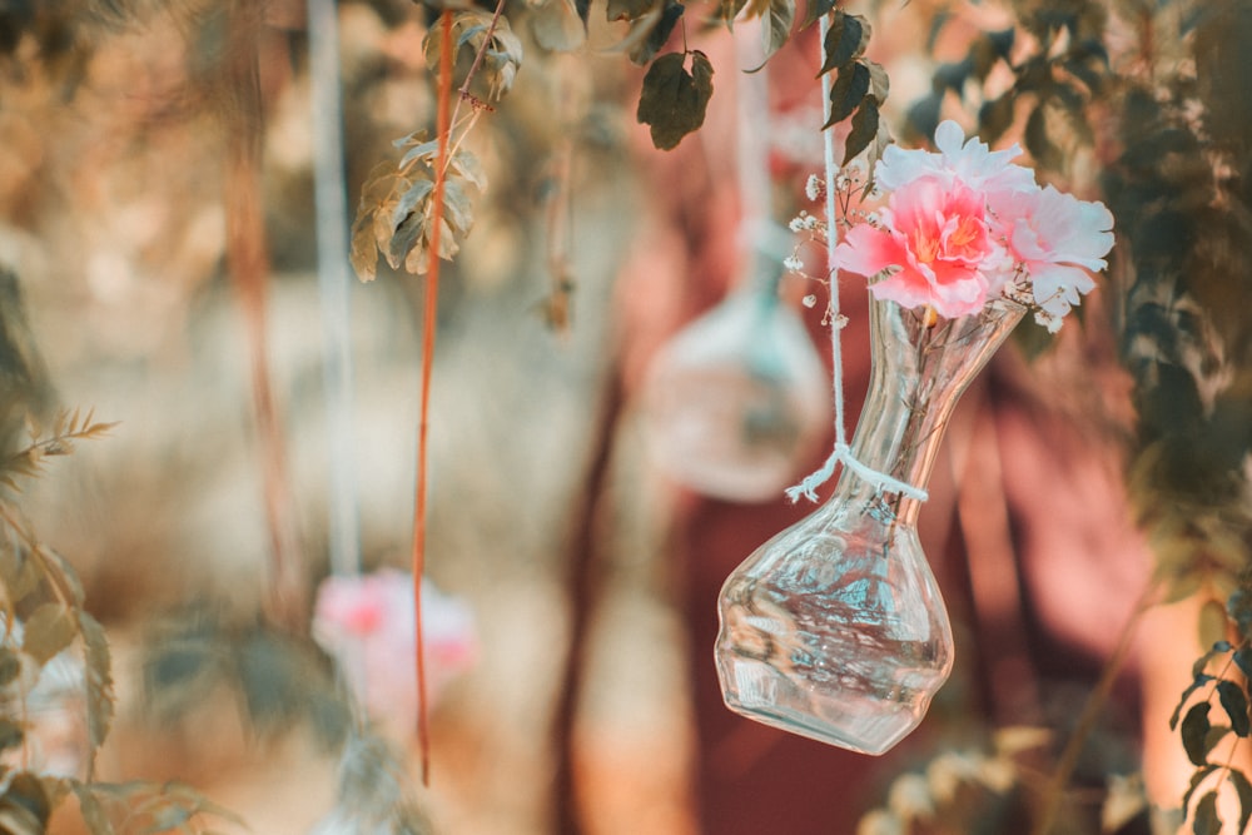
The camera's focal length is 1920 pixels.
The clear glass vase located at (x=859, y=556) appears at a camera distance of 26.6in.
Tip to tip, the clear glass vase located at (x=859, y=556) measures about 6.1in.
